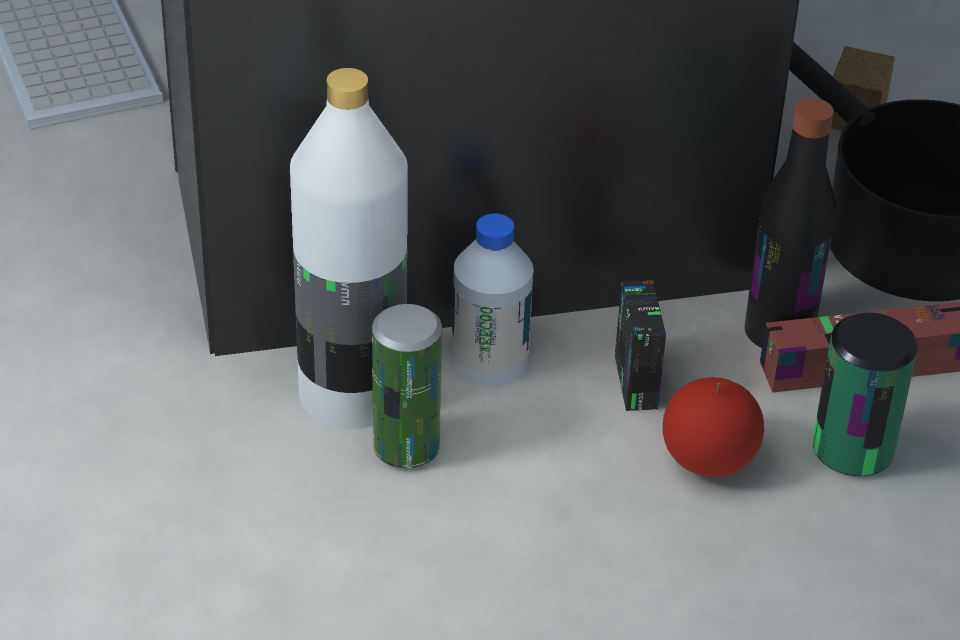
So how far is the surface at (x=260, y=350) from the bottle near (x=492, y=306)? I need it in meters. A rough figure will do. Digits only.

0.2

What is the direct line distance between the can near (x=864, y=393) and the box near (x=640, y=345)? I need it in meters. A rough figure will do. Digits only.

0.2

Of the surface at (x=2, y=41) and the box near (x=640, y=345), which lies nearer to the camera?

box near (x=640, y=345)

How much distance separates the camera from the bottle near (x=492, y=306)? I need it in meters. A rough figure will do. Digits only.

1.7

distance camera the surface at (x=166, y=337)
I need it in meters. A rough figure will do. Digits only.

1.8

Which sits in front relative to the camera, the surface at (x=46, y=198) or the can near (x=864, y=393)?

can near (x=864, y=393)

